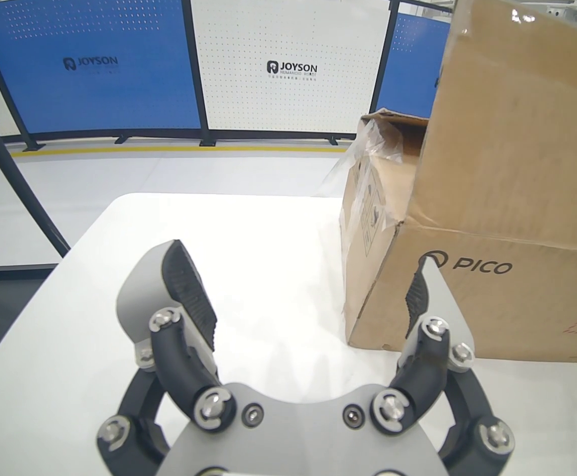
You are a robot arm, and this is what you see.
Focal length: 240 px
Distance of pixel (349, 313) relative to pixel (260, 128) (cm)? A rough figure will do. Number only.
214
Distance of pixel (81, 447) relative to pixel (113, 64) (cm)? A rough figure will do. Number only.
234
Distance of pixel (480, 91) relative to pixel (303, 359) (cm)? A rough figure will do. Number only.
25
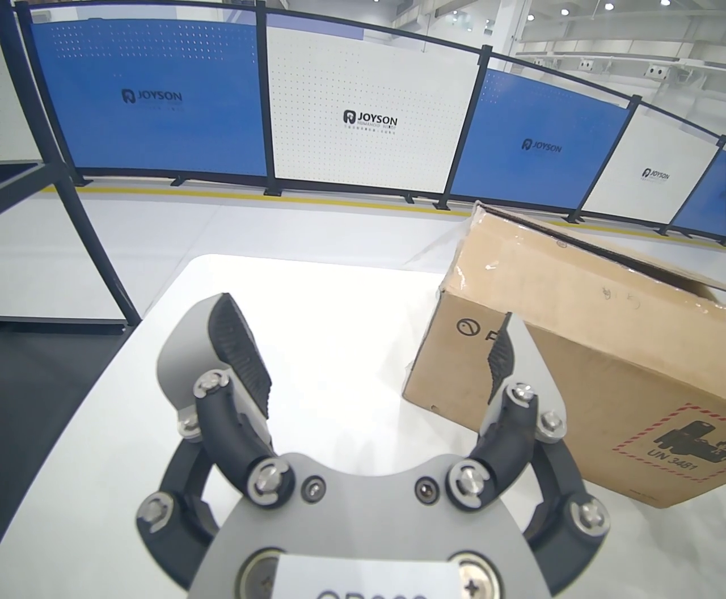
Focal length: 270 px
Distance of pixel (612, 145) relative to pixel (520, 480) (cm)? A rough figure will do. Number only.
307
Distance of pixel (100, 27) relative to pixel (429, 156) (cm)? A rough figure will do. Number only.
223
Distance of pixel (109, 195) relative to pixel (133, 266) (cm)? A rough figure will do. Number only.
104
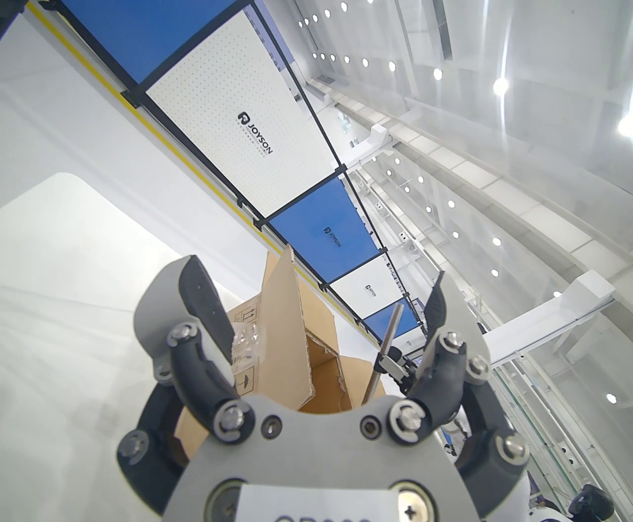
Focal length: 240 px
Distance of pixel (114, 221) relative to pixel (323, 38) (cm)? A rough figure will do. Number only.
1337
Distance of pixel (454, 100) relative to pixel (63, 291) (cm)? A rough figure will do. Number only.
1063
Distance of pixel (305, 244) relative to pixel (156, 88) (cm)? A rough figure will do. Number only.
194
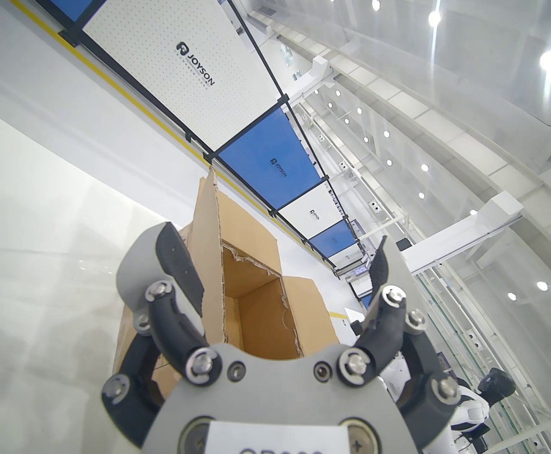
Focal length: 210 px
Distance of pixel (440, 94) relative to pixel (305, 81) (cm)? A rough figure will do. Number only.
544
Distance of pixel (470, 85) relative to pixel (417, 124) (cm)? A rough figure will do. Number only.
178
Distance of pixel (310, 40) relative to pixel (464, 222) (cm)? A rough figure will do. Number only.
1005
